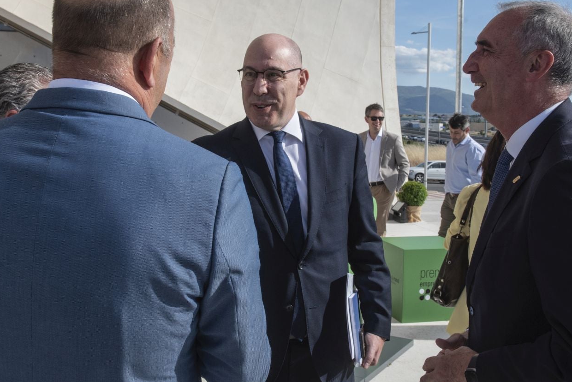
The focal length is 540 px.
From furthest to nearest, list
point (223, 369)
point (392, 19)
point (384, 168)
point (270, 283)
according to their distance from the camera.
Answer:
1. point (392, 19)
2. point (384, 168)
3. point (270, 283)
4. point (223, 369)

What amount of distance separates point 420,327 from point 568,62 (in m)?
3.71

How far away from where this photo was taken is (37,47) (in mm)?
8639

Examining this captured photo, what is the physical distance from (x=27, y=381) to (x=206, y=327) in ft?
1.07

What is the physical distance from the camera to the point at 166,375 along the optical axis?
1.02 metres

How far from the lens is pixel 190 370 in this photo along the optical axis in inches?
44.4

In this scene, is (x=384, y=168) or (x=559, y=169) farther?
(x=384, y=168)

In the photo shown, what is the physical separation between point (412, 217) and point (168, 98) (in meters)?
4.73

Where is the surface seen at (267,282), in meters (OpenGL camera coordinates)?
(-0.07, -0.32, -1.93)

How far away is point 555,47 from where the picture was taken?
1424mm

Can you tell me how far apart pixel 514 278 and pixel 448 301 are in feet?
3.82

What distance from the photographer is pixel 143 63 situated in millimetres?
1083

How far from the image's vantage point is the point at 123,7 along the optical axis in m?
1.02

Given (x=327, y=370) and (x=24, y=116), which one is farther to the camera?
(x=327, y=370)

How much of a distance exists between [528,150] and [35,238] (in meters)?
1.17

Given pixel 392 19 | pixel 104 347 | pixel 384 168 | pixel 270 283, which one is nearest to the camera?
pixel 104 347

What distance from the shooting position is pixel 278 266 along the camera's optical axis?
6.38 feet

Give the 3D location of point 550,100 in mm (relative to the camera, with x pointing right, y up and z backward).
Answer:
(706, 243, -1460)

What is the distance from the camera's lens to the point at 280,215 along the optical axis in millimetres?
1972

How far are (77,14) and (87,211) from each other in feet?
1.27

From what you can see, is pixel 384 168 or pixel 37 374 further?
pixel 384 168

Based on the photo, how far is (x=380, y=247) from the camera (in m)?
2.25

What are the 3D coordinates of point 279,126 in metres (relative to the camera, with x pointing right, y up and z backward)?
(-0.03, 0.25, -2.10)
